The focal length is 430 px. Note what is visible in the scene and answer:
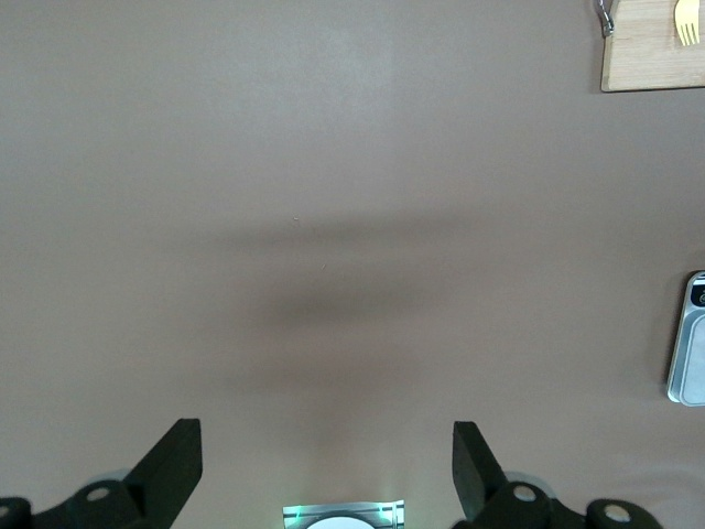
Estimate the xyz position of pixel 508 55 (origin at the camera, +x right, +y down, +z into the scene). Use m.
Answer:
(0.178, -0.250, 0.496)

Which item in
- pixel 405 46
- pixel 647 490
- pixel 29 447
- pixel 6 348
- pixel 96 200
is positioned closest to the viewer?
pixel 405 46

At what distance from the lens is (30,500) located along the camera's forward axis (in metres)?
0.653

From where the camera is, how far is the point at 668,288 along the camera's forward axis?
59.3cm

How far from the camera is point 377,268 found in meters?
0.566

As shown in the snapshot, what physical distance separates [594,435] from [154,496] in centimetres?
72.2

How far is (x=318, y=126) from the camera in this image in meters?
0.510

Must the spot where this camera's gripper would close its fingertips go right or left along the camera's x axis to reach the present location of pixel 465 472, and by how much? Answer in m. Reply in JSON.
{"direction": "right", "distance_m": 0.045}

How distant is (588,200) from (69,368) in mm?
739

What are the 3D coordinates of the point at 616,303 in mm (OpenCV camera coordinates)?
(367, 48, 597)

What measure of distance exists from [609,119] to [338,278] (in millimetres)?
392

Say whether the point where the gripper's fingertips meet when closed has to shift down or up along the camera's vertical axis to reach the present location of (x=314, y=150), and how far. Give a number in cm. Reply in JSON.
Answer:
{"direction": "up", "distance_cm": 20.7}

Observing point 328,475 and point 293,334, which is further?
point 328,475

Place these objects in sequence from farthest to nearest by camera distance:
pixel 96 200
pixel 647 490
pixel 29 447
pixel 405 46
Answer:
pixel 647 490, pixel 29 447, pixel 96 200, pixel 405 46

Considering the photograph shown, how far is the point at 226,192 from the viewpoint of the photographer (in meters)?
0.528

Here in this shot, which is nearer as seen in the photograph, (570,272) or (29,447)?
(570,272)

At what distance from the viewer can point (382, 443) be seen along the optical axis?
2.131 ft

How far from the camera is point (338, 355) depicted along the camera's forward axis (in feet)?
1.975

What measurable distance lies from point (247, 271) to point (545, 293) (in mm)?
407

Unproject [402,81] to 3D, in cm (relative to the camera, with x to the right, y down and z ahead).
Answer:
(5.5, -22.1, 49.9)

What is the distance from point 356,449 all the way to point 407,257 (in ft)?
1.018

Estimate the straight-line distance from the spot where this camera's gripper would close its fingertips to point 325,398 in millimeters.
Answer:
475

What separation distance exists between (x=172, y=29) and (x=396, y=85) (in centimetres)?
25.9

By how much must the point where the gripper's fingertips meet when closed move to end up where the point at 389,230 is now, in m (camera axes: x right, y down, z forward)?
(0.053, -0.112, 0.388)

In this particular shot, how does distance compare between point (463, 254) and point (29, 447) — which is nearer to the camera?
point (463, 254)

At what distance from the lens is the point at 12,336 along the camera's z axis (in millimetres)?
573

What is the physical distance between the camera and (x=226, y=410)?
2.035 ft
